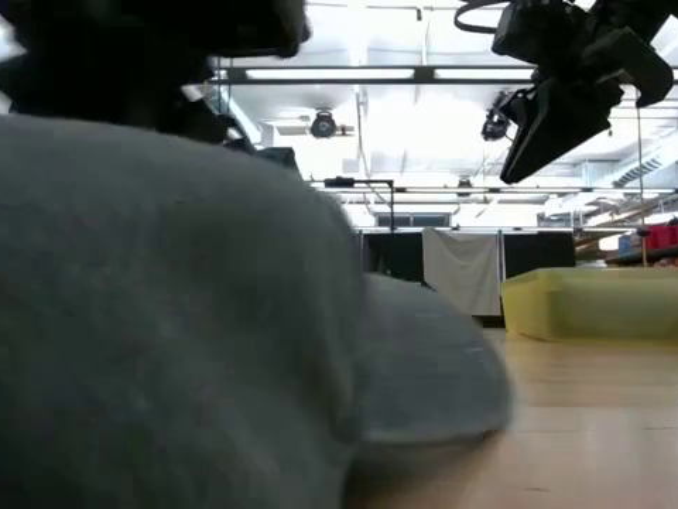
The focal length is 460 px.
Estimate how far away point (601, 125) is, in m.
0.35
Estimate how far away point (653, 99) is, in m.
0.30
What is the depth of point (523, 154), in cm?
36.9
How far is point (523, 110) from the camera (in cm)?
39.7
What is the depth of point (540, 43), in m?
0.36
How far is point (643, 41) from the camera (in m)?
0.29
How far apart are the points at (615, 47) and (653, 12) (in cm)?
11.0
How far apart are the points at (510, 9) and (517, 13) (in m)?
0.01
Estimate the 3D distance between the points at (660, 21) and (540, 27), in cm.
10.1
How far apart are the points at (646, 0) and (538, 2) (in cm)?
9.3
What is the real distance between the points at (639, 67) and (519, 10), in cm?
10.5
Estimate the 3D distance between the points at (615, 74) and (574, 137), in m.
0.06
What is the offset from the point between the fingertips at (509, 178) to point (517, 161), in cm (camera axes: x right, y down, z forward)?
0.2, -1.1, -1.5
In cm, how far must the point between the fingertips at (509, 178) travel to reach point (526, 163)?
2.0
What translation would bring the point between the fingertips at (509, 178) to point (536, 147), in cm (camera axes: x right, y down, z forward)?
1.5, -2.1, -2.0
